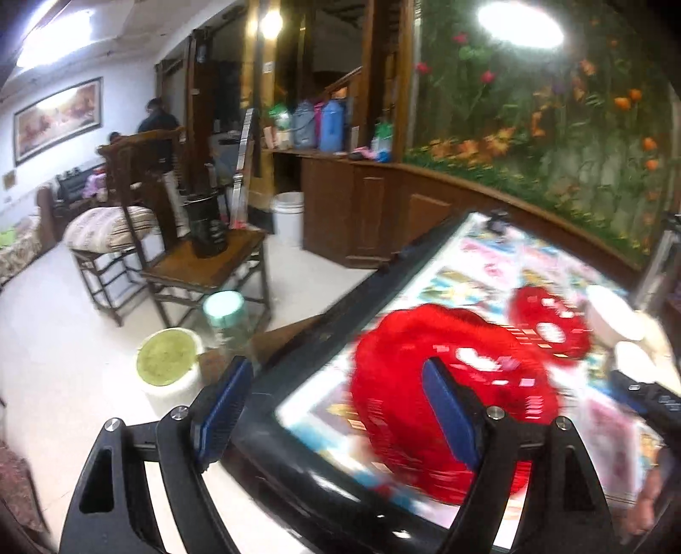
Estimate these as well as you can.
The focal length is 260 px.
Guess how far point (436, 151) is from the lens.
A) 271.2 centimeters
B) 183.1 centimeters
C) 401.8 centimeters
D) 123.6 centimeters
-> D
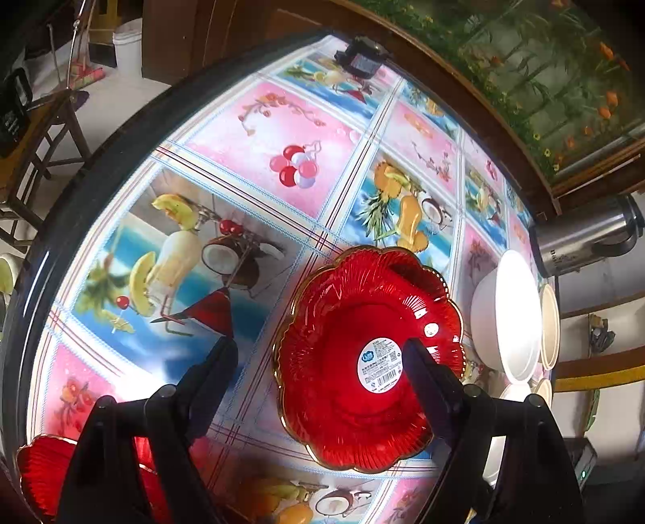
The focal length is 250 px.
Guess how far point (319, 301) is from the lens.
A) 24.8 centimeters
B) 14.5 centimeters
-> B
